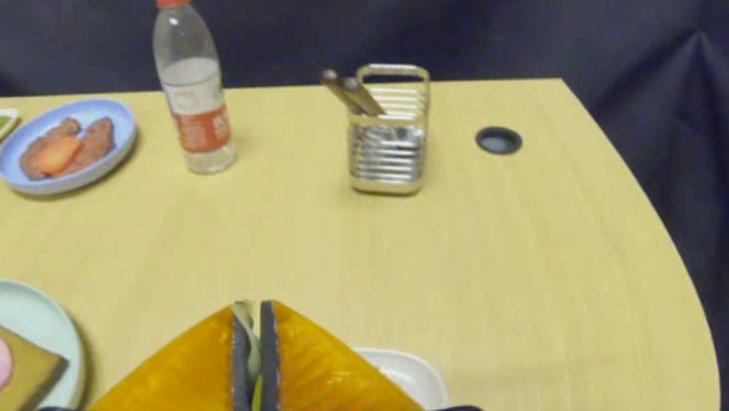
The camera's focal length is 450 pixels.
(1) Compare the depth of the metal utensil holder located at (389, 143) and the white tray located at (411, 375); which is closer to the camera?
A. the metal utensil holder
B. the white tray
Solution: B
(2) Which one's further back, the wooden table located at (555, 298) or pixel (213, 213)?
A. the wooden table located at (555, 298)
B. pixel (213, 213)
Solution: B
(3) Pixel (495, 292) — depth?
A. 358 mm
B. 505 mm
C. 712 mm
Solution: A
